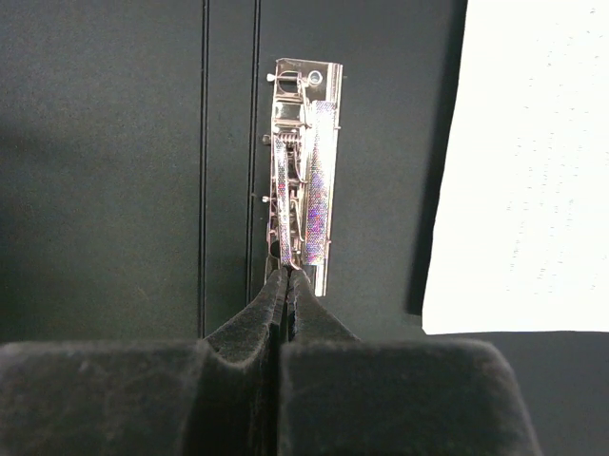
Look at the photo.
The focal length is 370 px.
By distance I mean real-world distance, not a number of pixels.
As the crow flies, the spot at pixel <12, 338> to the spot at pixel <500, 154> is 224 mm.
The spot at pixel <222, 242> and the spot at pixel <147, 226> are 30 mm apart.
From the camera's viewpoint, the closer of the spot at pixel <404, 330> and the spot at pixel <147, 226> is the spot at pixel <147, 226>.
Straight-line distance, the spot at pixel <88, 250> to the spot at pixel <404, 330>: 144 mm.
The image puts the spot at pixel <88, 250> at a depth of 148 mm.
